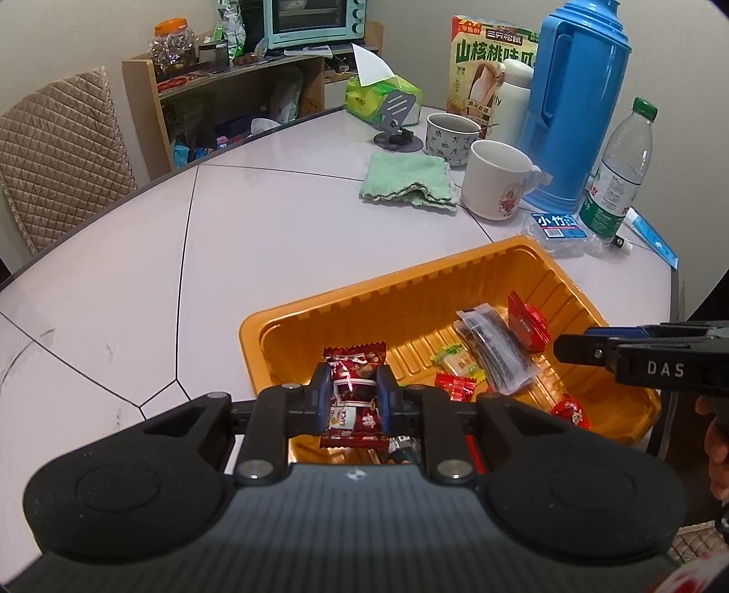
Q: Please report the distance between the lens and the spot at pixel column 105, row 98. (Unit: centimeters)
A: 66.7 cm
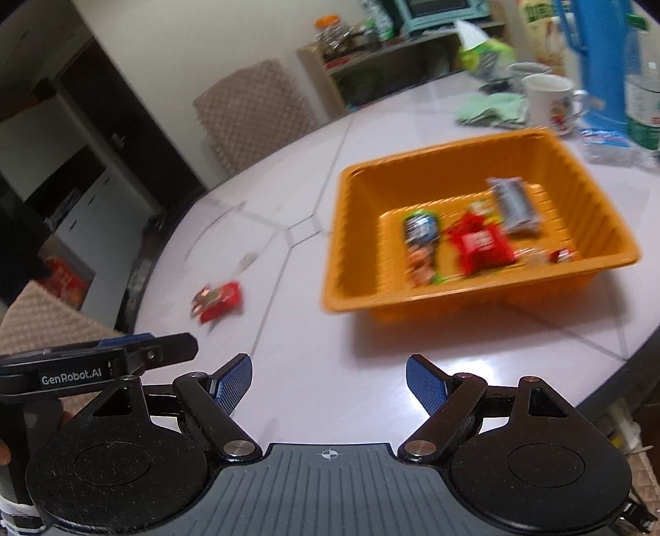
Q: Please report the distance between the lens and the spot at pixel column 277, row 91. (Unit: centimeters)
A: 106.3 cm
